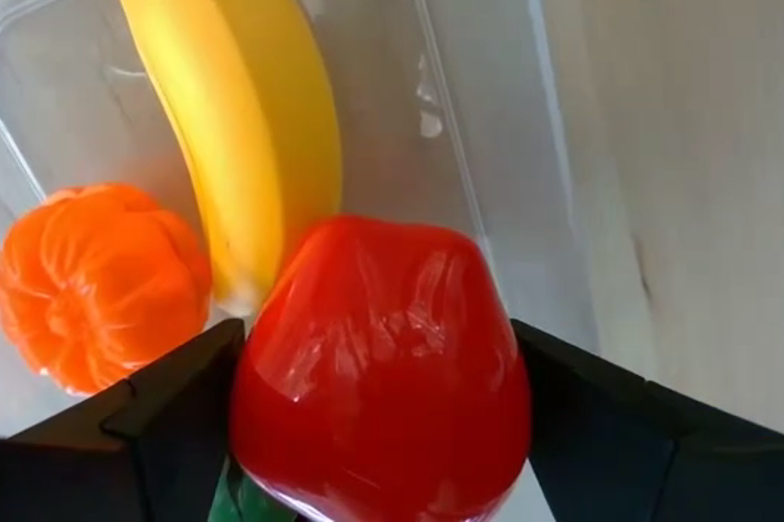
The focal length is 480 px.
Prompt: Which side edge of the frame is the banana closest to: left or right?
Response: left

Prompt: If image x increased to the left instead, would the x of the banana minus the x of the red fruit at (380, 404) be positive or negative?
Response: positive

